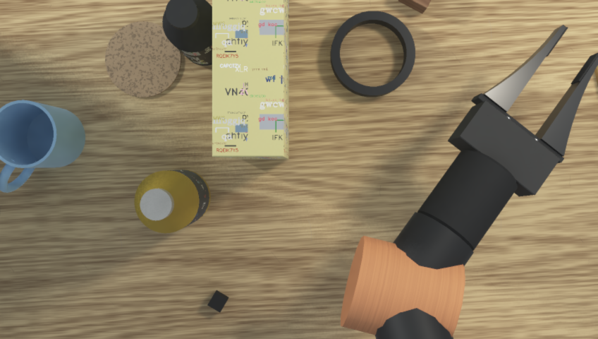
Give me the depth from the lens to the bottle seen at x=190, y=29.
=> about 72 centimeters
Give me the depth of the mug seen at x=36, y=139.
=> about 88 centimeters
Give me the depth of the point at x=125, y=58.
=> about 88 centimeters
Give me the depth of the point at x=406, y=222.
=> about 88 centimeters
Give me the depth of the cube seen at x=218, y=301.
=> about 86 centimeters
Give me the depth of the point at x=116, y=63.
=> about 88 centimeters
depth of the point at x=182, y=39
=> about 74 centimeters
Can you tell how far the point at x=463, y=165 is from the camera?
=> about 70 centimeters
